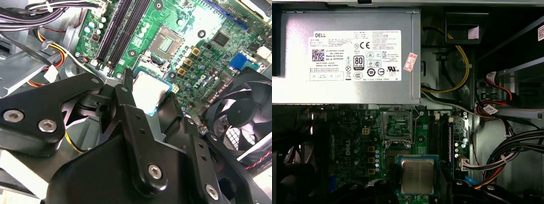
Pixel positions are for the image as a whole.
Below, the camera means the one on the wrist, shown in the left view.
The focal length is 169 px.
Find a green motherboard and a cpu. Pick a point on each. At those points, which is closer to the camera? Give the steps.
Green motherboard: pixel (199, 29), depth ≈ 24.2 cm
Cpu: pixel (149, 90), depth ≈ 14.8 cm
Depths: 14.8 < 24.2
Answer: cpu
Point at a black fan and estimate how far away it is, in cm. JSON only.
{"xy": [246, 115], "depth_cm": 18.8}
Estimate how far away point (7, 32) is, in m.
0.18
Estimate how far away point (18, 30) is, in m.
0.18
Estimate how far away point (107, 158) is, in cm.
6.7
